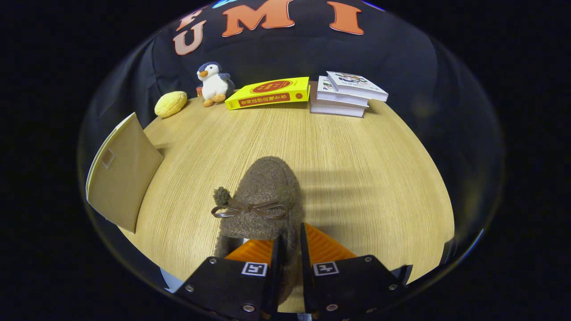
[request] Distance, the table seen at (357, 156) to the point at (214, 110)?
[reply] roughly 19.2 inches
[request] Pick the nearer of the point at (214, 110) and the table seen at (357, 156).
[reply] the table seen at (357, 156)
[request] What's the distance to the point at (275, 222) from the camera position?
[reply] roughly 4.9 inches
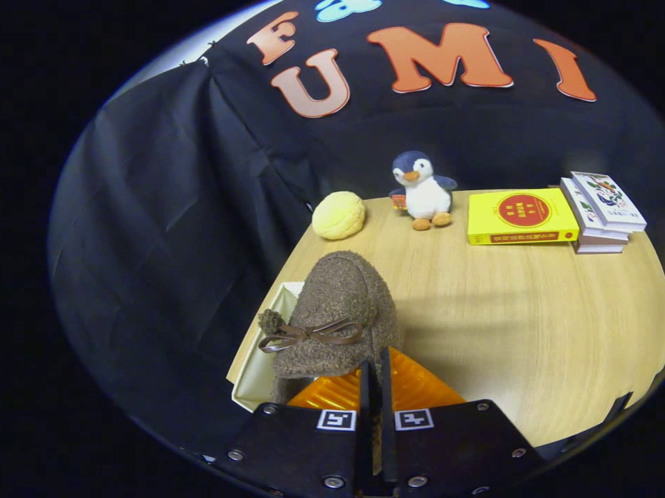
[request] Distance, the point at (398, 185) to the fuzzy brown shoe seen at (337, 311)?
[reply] roughly 32.2 inches
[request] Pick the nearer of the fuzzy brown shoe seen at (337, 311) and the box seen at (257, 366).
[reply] the fuzzy brown shoe
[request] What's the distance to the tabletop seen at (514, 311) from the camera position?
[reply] roughly 12.0 inches
